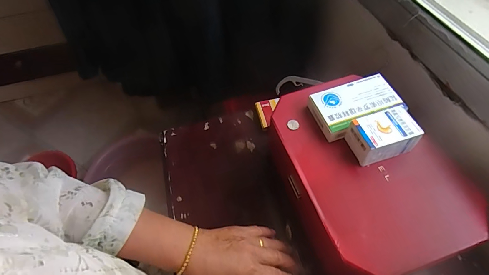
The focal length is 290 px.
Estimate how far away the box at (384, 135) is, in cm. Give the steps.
Endpoints: (349, 147), (417, 123)
Actual size ≈ 10.6 cm
Size in pixels = √((417 - 349)² + (147 - 123)²) = 72 px
Depth = focal length · actual size / size in pixels = 290 · 10.6 / 72 = 42.7 cm
